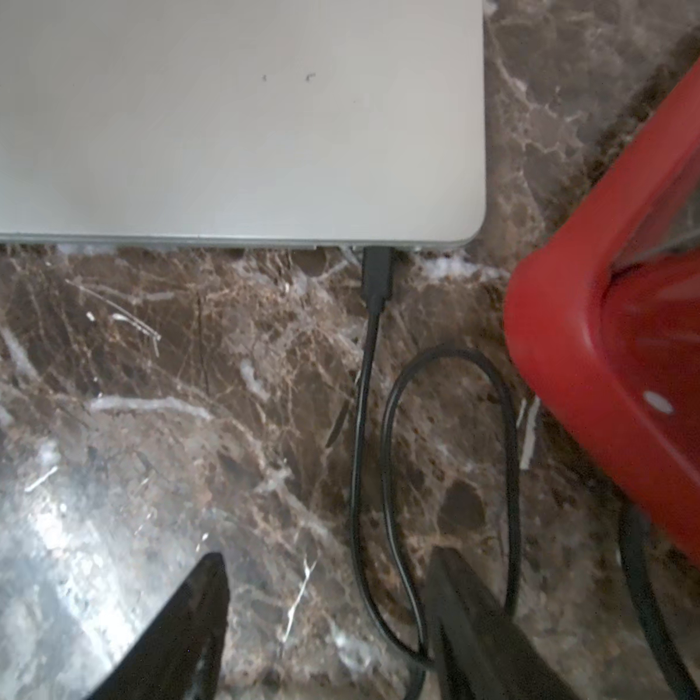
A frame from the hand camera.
The side-to-side move that centers the gripper on the silver laptop located at (205, 122) is 42mm left.
For the fingertips to be even with the silver laptop located at (205, 122), the arm must advance 81mm.
According to the wrist camera, the silver laptop located at (205, 122) sits relative to the claw's center line at 92mm up.
